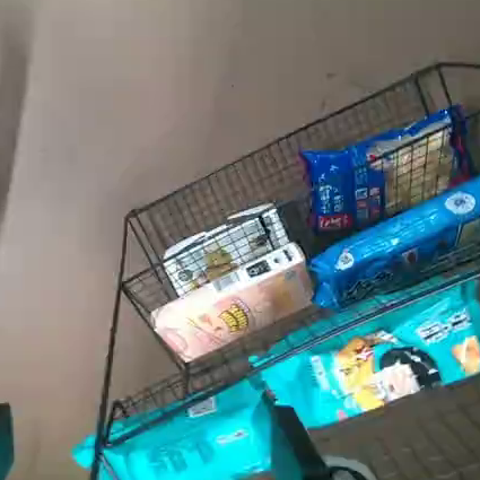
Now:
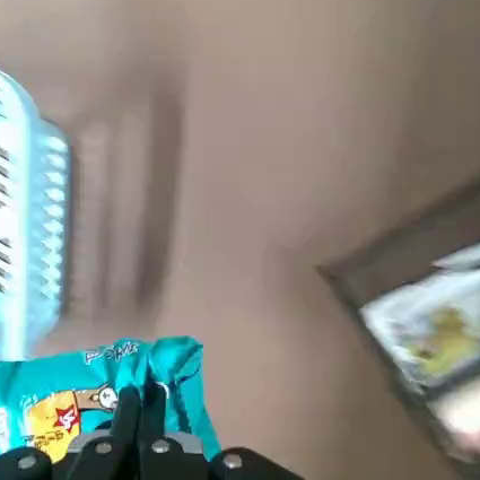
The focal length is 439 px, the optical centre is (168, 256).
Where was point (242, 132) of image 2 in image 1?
[77, 81]
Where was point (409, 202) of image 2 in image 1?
[211, 162]
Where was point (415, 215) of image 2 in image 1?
[215, 173]
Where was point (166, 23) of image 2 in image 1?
out of view
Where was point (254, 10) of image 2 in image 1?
out of view
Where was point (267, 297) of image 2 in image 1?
[89, 231]
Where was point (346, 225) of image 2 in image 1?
[158, 175]
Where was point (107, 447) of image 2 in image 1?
on the gripper
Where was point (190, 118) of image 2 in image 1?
[33, 62]
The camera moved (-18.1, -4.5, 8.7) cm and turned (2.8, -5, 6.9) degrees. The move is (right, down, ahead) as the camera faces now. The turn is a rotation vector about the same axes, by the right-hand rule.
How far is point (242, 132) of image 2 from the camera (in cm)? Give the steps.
In image 1: (77, 81)
Lens distortion: small
With the camera's turn undone = (77, 81) rotated by (-2.8, 5, -6.9) degrees = (99, 117)
Shift in x = 99 - 242 = -143 px
Pixels from centre = 99 - 168 = -69 px
Depth = (focal length * move right - pixels from centre * move ahead) / shift = (439 * (-18.1) - (-69) * 8.7) / (-143) = (-7945.9 - (-600.3)) / (-143) = -7345.6 / (-143) = 51.4 cm
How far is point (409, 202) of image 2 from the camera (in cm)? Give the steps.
In image 1: (211, 162)
Lens distortion: small
With the camera's turn undone = (211, 162) rotated by (-2.8, 5, -6.9) degrees = (239, 176)
Shift in x = 239 - 409 = -170 px
Pixels from centre = 239 - 168 = 71 px
Depth = (focal length * move right - pixels from centre * move ahead) / shift = (439 * (-18.1) - 71 * 8.7) / (-170) = (-7945.9 - 617.7) / (-170) = -8563.6 / (-170) = 50.4 cm
